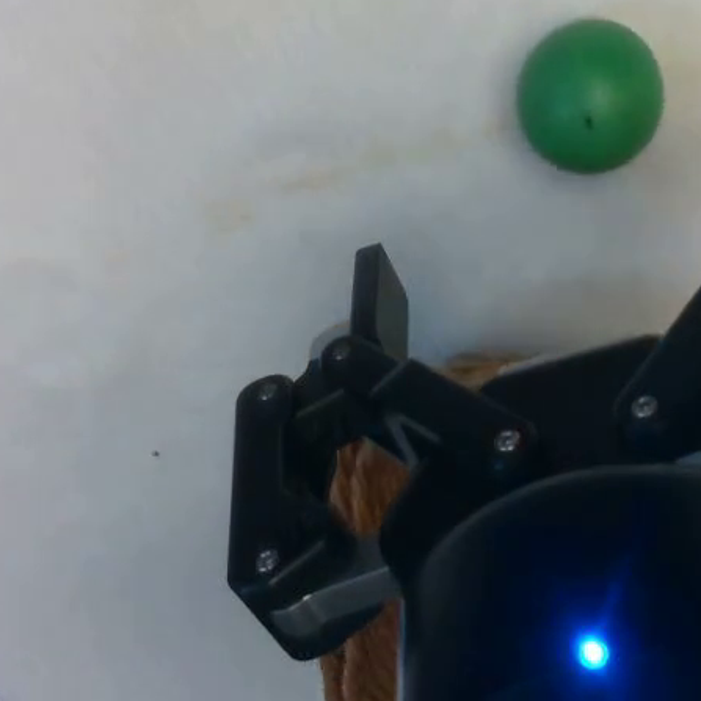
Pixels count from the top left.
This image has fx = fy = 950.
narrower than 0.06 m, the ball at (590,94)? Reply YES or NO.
YES
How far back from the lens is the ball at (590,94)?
Looks like 26.6 cm.
